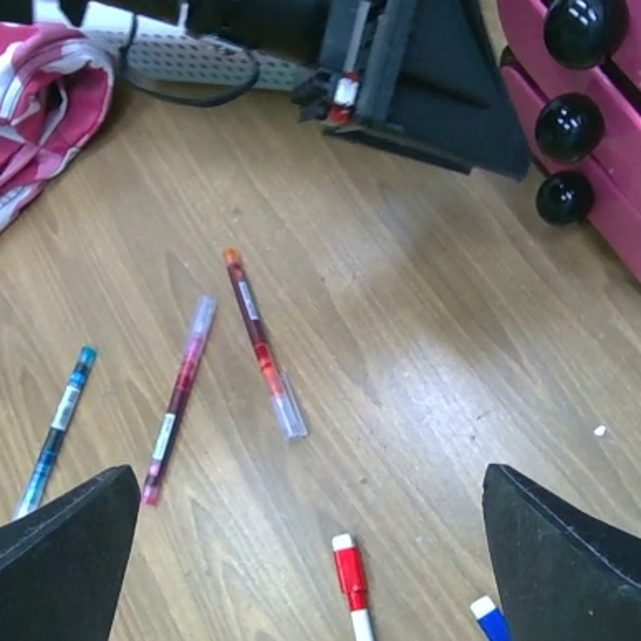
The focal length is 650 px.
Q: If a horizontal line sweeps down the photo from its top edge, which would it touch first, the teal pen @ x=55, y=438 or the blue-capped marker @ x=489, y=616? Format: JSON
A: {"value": "the teal pen"}
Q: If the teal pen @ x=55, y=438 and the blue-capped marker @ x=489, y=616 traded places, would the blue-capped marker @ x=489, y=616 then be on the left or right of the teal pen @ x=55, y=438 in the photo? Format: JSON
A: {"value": "left"}
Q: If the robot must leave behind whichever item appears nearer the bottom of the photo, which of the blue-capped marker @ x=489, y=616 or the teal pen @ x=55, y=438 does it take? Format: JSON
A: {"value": "the teal pen"}
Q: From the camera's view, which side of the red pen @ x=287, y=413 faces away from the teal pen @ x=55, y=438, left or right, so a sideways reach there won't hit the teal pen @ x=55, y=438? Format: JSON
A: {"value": "right"}
